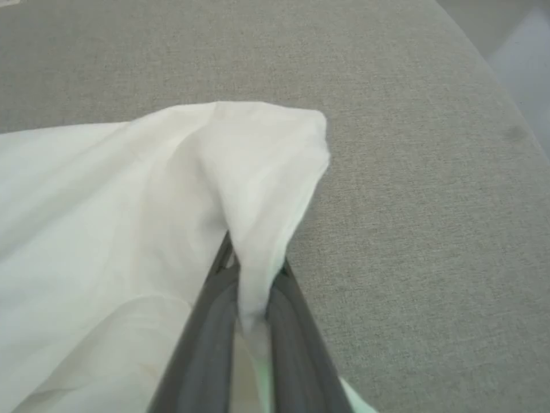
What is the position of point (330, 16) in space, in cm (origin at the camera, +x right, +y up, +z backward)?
(5.0, 17.3, -26.2)

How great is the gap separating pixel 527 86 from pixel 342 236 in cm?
91.1

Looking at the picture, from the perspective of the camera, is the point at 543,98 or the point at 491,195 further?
the point at 543,98

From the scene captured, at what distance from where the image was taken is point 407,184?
0.191 metres

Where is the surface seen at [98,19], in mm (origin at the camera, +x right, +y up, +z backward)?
(-160, 170, -233)

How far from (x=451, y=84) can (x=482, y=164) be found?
0.079 m

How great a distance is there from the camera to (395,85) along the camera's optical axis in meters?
0.231

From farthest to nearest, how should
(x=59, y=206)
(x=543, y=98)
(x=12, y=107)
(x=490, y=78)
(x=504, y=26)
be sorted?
(x=504, y=26), (x=543, y=98), (x=490, y=78), (x=12, y=107), (x=59, y=206)

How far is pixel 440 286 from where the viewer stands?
6.59 inches

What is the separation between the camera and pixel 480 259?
0.584 feet

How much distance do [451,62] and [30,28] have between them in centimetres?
37.7

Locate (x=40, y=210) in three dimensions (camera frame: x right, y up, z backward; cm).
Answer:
(-13.5, -0.3, -14.6)

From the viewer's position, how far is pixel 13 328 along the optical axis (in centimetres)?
12.4

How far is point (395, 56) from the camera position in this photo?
9.77 inches

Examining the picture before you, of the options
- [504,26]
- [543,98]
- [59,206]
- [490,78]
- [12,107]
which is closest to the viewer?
[59,206]

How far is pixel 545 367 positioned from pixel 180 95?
0.272 m

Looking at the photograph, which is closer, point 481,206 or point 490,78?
point 481,206

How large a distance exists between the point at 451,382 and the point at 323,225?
0.325 feet

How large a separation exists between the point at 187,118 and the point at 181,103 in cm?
2.2

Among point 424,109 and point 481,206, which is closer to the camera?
point 481,206

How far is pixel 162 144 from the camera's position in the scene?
0.565 ft

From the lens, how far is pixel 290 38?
23.8 centimetres

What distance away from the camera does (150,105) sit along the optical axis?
0.624ft
